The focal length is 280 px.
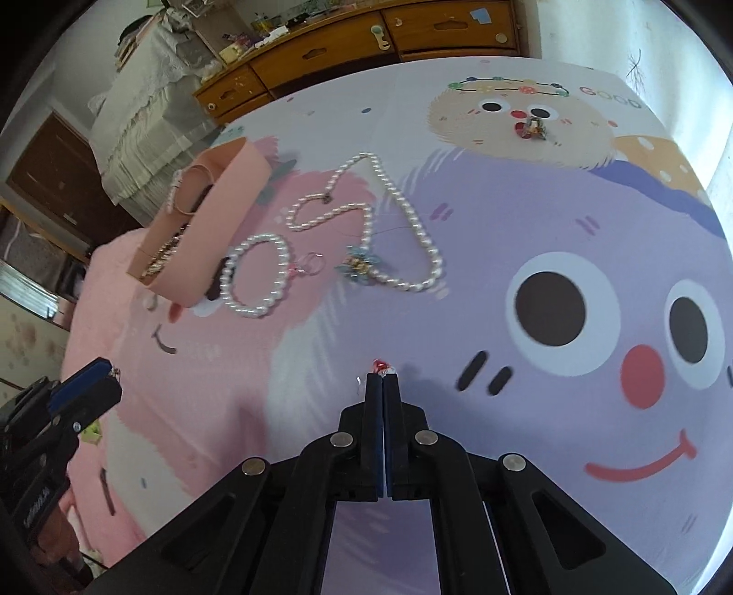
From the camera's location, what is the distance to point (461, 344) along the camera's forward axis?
137 mm

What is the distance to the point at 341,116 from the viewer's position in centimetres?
25.4

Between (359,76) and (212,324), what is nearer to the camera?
(212,324)

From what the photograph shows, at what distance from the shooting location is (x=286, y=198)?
225 millimetres

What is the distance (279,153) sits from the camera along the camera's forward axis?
26.6 centimetres

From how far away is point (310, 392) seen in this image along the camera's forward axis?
0.506 feet

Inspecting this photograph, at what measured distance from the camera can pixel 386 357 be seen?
147 millimetres

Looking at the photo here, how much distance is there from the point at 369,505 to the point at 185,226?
33.3 centimetres

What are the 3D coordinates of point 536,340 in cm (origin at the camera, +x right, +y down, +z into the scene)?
(7.8, 1.3, 12.4)

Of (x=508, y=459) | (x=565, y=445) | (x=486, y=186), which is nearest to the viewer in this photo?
(x=508, y=459)

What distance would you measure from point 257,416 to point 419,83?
1.184 feet

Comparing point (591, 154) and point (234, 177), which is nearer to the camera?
point (591, 154)

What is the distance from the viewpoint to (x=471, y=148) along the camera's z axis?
0.589ft

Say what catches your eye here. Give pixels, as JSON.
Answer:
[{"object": "pearl necklace", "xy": [408, 215]}, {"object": "red stone", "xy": [380, 365]}, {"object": "small ring", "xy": [309, 266]}, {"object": "pearl bracelet", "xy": [254, 275]}]

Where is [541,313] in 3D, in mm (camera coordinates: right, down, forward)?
(83, 0, 127)

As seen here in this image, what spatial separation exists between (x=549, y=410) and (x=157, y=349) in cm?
33.7

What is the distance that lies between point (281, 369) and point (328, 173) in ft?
0.54

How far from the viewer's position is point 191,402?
0.609 feet
